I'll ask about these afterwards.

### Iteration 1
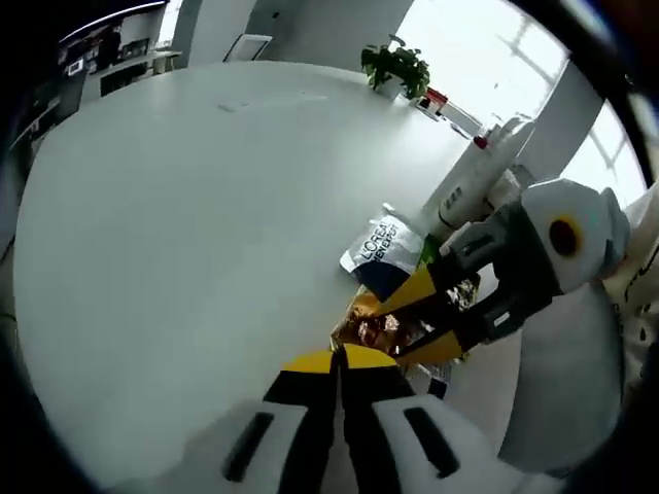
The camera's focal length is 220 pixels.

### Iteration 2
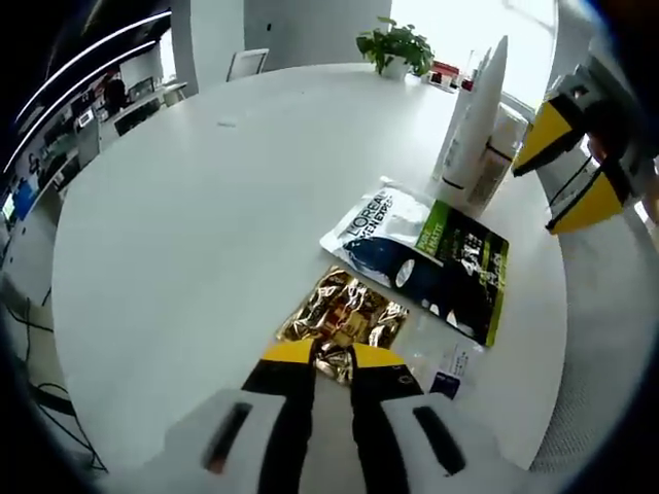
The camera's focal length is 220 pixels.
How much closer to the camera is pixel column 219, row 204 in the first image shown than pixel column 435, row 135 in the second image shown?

6.1 in

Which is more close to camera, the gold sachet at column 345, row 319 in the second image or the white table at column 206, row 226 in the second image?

the gold sachet

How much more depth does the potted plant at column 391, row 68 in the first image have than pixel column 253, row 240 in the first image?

approximately 21.0 in

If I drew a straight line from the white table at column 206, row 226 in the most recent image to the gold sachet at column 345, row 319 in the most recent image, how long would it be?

approximately 5.7 in

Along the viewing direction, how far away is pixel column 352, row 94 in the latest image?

approximately 18.0 in

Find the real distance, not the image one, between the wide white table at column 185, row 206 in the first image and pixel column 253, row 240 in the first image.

approximately 2.9 in

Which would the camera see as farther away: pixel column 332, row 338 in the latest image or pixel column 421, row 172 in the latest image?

pixel column 421, row 172 in the latest image

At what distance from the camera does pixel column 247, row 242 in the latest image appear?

approximately 6.5 in

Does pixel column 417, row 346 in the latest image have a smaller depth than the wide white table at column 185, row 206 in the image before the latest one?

yes

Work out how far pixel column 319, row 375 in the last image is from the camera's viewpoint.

approximately 4.4 in

